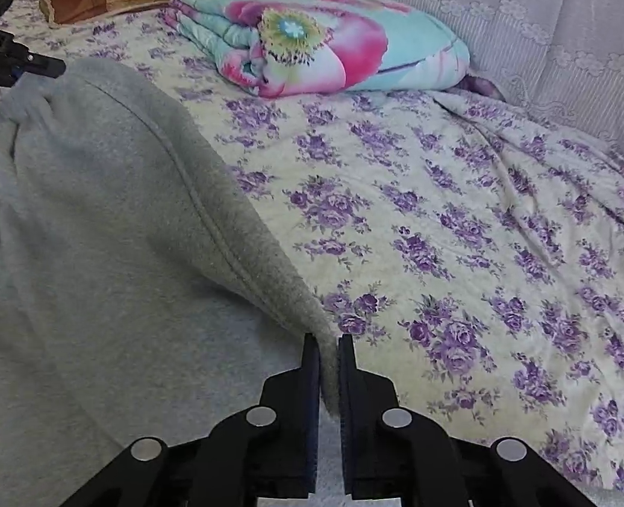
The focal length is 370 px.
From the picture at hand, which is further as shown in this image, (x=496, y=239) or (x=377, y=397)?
(x=496, y=239)

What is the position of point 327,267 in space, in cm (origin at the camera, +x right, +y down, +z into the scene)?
(1.3, 1.1, 29.3)

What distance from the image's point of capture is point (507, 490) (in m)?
0.049

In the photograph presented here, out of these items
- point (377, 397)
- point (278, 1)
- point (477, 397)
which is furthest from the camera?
point (278, 1)

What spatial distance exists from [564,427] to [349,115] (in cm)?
44.6

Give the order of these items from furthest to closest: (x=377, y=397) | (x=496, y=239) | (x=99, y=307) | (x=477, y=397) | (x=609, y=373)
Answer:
(x=496, y=239) → (x=609, y=373) → (x=477, y=397) → (x=99, y=307) → (x=377, y=397)

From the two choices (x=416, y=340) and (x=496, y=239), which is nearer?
(x=416, y=340)

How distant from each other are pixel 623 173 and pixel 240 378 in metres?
0.566

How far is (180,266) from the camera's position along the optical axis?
6.31 inches

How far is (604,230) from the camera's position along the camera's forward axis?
382 mm

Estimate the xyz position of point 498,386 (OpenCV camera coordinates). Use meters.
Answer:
(0.145, 0.105, 0.252)

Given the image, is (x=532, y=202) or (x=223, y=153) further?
(x=532, y=202)

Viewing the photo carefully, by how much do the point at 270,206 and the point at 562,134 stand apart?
457 mm

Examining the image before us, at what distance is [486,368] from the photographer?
26.0 centimetres

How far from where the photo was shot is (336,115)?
18.34 inches

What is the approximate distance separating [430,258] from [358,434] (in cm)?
28.4

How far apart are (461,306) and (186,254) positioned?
235 millimetres

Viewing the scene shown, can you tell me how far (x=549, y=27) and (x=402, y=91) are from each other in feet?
0.981

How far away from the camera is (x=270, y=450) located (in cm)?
6.6

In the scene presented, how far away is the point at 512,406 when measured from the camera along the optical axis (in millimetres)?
243

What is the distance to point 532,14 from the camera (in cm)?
45.5

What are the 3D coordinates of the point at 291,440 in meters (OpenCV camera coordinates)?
(-0.005, 0.038, 0.068)

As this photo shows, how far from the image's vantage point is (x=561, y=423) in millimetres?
237
